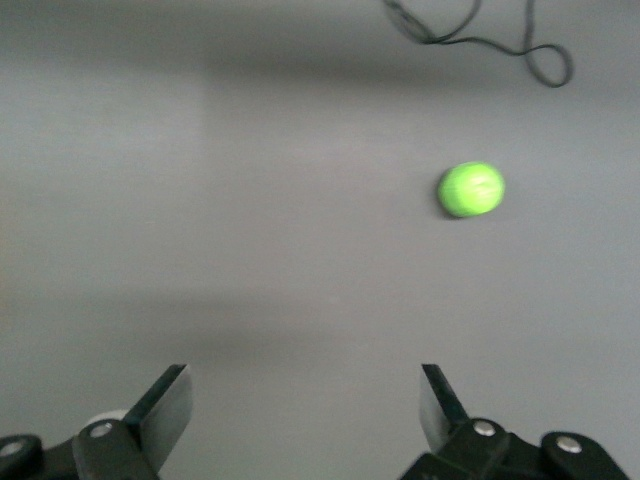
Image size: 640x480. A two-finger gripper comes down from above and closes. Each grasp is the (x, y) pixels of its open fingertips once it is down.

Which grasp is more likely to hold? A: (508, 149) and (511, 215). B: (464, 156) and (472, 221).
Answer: B

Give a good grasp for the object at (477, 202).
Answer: [[469, 156], [469, 222]]

